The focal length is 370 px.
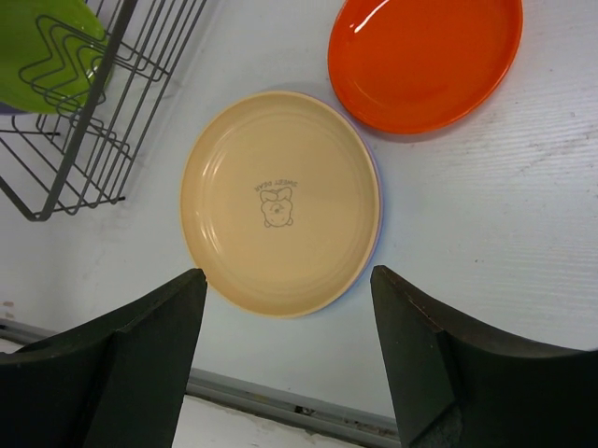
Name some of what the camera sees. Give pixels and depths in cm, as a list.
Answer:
- tan plate (280,201): 34.4 cm
- red-orange plate (425,61): 29.8 cm
- green plate (37,47): 40.8 cm

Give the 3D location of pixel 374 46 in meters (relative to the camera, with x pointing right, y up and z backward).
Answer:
(0.063, 0.155, -0.315)

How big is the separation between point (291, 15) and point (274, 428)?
0.41 m

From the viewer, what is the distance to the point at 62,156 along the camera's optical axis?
528 millimetres

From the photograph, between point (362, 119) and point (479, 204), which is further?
point (362, 119)

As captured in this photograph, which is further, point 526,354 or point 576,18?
point 576,18

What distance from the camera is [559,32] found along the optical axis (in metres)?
0.26

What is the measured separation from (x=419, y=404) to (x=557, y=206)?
241 millimetres

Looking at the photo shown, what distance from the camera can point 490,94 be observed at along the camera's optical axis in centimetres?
26.8

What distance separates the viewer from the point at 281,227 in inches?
13.58

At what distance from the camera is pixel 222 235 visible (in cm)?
36.9

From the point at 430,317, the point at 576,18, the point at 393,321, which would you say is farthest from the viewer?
the point at 576,18

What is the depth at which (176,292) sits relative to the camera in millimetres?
114

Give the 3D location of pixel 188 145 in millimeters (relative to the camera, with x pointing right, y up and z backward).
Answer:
(-129, 93, -421)

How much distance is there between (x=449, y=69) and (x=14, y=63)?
453 mm

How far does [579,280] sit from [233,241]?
287 millimetres

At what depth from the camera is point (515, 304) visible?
10.91 inches

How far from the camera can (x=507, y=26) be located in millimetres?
268
